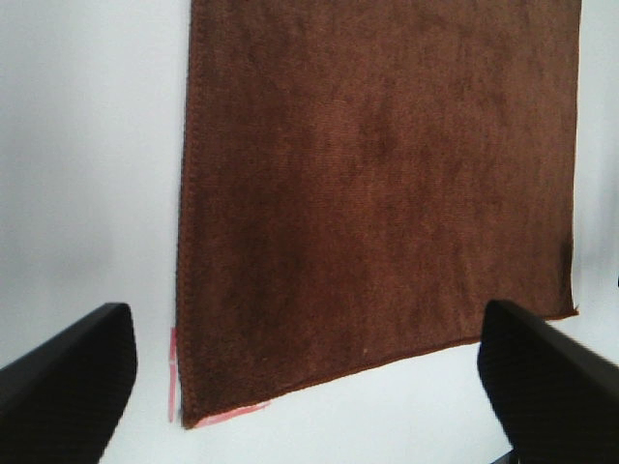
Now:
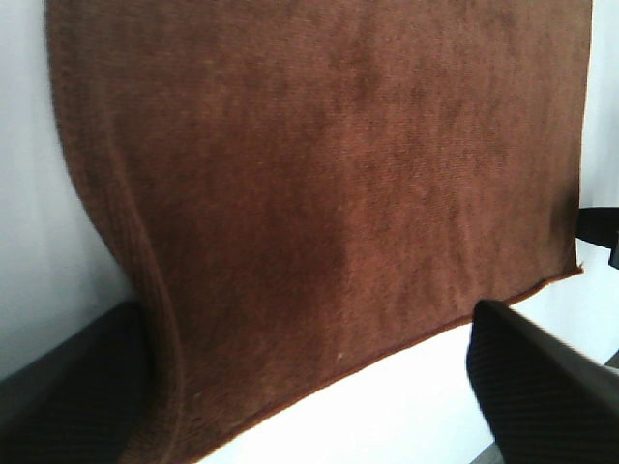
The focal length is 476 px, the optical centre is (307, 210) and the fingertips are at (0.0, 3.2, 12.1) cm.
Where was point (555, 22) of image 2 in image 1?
[543, 100]
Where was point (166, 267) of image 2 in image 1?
[249, 263]
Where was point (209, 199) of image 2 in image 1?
[277, 220]
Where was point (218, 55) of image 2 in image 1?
[285, 125]
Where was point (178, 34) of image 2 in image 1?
[261, 111]
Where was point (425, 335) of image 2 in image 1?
[434, 348]
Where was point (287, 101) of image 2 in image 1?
[329, 156]
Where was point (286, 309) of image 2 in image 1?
[326, 307]
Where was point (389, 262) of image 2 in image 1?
[404, 282]
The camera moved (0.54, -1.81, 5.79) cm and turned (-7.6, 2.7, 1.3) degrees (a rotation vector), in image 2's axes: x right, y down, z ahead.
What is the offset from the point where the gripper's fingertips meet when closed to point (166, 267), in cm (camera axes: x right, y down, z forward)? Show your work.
Same point in image 1: (249, 263)
Lens distortion: small
With the camera's turn undone = (249, 263) rotated by (7.6, -2.7, -1.3) degrees = (227, 201)
Shift in y = 201 − 267 = -66 px
Pixels from centre = 201 − 210 = -9 px
Depth = (focal length × move down − pixels from centre × move ahead) ÷ shift = (476 × (-1.81) − (-9) × 5.79) ÷ (-66) = (-861.56 − (-52.11)) ÷ (-66) = -809.45 ÷ (-66) = 12.3 cm
Right of the camera = (x − centre x) × depth ÷ focal length = (166 − 307) × 12.3 ÷ 476 = -3.6 cm
Down from the camera = (y − centre y) × depth ÷ focal length = (267 − 210) × 12.3 ÷ 476 = 1.5 cm
Offset = (right, down, depth) − fingertips = (-3.6, 1.5, 12.3) − (0.0, 3.2, 12.1) = (-3.6, -1.7, 0.2) cm
Between the fingers? maybe
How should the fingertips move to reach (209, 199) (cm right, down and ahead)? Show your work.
Same point in image 1: (277, 220)
Lens distortion: small
With the camera's turn undone = (277, 220) rotated by (7.6, -2.7, -1.3) degrees = (254, 157)
Shift in x = 254 − 209 = 45 px
Pixels from centre = 254 − 307 = -53 px
Depth = (focal length × move right − pixels from centre × move ahead) ÷ shift = (476 × 0.54 − (-53) × 5.79) ÷ 45 = (257.04 − (-306.87)) ÷ 45 = 563.91 ÷ 45 = 12.5 cm
Right of the camera = (x − centre x) × depth ÷ focal length = (209 − 307) × 12.5 ÷ 476 = -2.6 cm
Down from the camera = (y − centre y) × depth ÷ focal length = (199 − 210) × 12.5 ÷ 476 = -0.3 cm
Offset = (right, down, depth) − fingertips = (-2.6, -0.3, 12.5) − (0.0, 3.2, 12.1) = (-2.6, -3.5, 0.4) cm
Between the fingers? no
